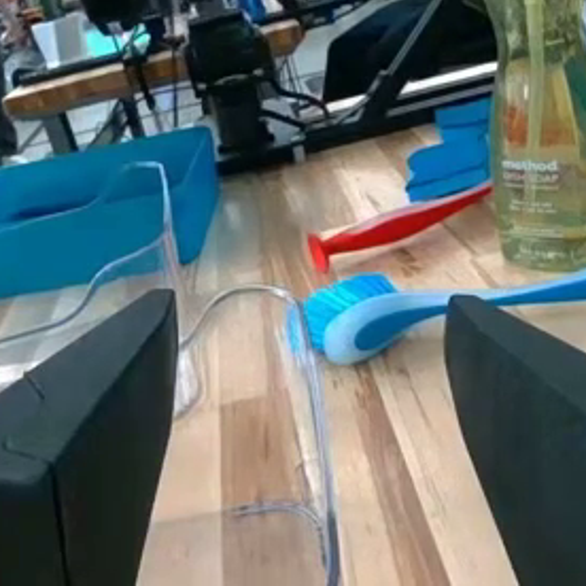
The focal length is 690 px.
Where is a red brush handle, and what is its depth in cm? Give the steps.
Position in the image: (381, 232)
Endpoints: (311, 256), (463, 209)
Size in pixels = √((463 − 311)² + (256 − 209)²) = 159 px
Real size ≈ 12.6 cm
Distance from the camera = focal length × real size / size in pixels = 690 × 12.6 / 159 = 54.7 cm
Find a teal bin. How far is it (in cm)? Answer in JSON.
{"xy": [79, 221], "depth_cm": 57.9}
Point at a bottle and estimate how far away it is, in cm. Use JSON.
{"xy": [550, 164], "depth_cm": 41.2}
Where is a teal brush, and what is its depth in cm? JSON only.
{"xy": [364, 313], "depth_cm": 40.3}
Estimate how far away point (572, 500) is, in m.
0.07
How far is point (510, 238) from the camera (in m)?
0.46
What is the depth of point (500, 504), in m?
0.09
